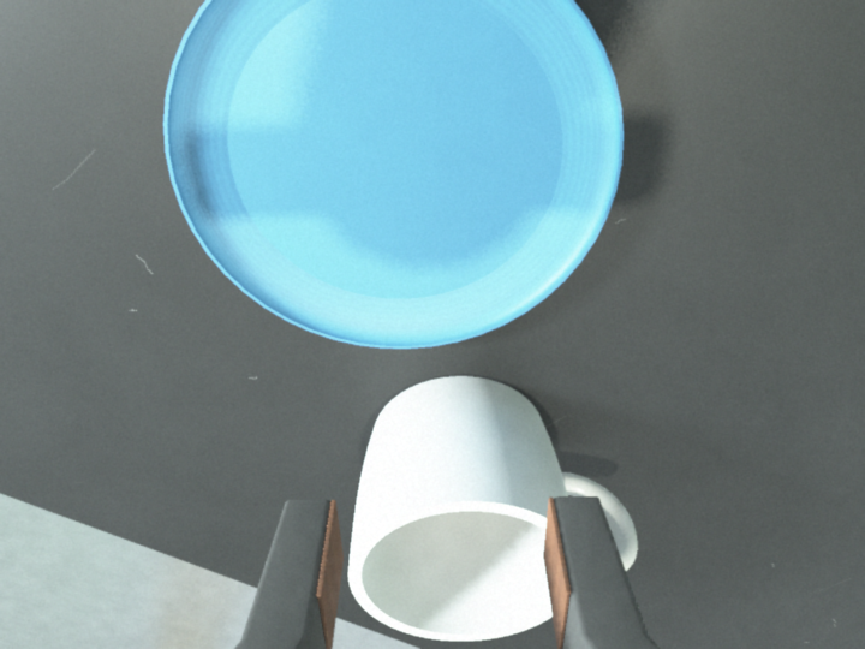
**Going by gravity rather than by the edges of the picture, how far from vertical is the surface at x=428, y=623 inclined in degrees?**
0

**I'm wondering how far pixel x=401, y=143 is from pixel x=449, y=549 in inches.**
7.5

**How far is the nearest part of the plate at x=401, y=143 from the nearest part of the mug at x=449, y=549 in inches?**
1.0

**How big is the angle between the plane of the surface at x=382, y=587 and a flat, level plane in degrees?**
89

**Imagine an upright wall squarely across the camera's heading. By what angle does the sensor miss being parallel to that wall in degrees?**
53

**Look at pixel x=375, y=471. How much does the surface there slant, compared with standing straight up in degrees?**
3

